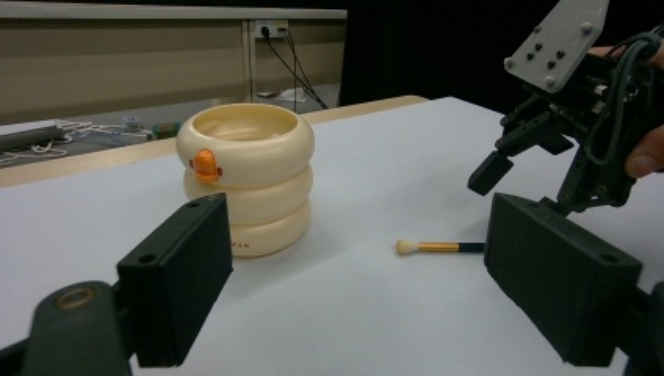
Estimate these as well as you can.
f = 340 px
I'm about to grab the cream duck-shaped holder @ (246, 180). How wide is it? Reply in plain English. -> The breadth of the cream duck-shaped holder @ (246, 180) is about 95 millimeters.
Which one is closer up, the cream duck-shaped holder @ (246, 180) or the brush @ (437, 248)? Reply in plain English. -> Between the cream duck-shaped holder @ (246, 180) and the brush @ (437, 248), the one more in the foreground is the cream duck-shaped holder.
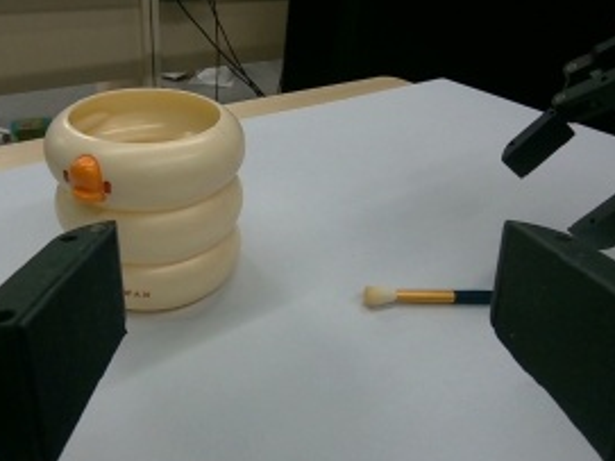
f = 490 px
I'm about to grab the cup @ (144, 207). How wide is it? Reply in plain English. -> The breadth of the cup @ (144, 207) is about 95 millimeters.
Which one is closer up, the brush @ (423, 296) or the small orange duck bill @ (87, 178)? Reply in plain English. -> Between the brush @ (423, 296) and the small orange duck bill @ (87, 178), the one more in the foreground is the small orange duck bill.
